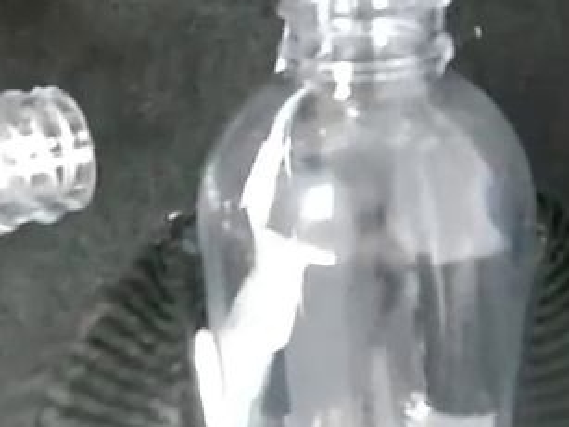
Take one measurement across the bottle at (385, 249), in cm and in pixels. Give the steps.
True size ≈ 4.5 cm
Endpoints: (202, 249), (534, 249)
Size in pixels = 534 − 202 = 332 px
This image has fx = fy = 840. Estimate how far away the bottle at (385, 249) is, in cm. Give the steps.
Depth = focal length × true size ÷ size in pixels = 840 × 4.5 ÷ 332 = 11.4 cm
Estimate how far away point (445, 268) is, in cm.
11.0
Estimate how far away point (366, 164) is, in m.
0.11
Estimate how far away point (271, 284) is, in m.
0.11
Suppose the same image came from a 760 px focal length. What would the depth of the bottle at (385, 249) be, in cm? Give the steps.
Depth = focal length × true size ÷ size in pixels = 760 × 4.5 ÷ 332 = 10.3 cm
